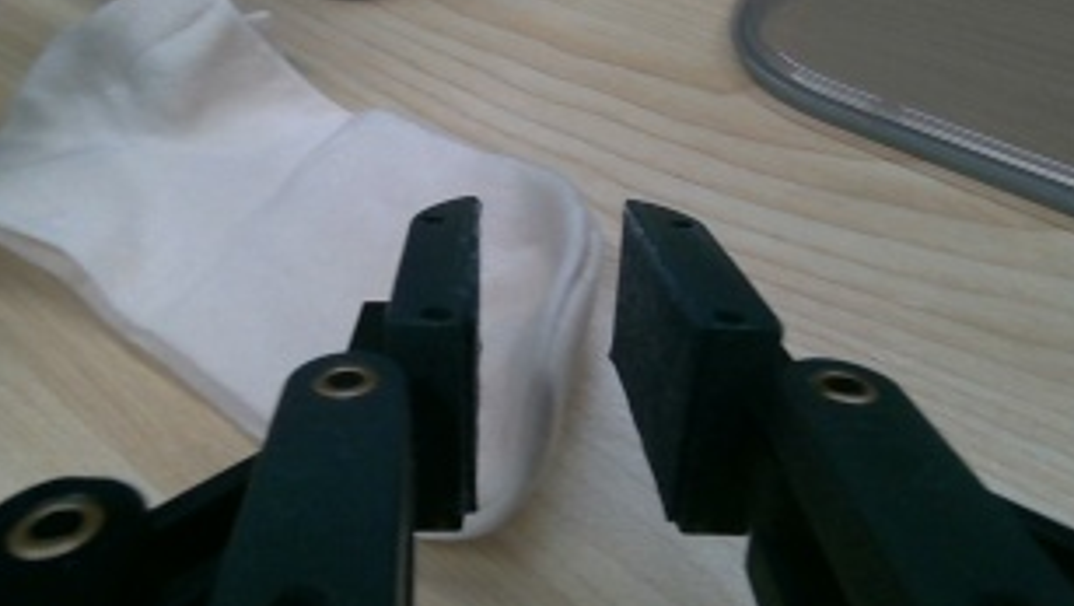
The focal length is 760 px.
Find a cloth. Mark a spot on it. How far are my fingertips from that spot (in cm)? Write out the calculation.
Where the fingertips would meet: at (548, 282), depth ≈ 11.2 cm
Cloth: at (176, 176), depth ≈ 19.5 cm
Ahead = object depth − fingertip depth = 19.5 − 11.2 = 8.3 cm
Right of the fingertips ≈ -8.9 cm
Down from the fingertips ≈ -2.2 cm
Distance = √(ahead² + right² + down²) = √(8.3² + (-8.9)² + (-2.2)²) = 12.4 cm
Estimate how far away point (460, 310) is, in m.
0.078
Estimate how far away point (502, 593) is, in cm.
13.4
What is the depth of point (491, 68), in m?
0.224
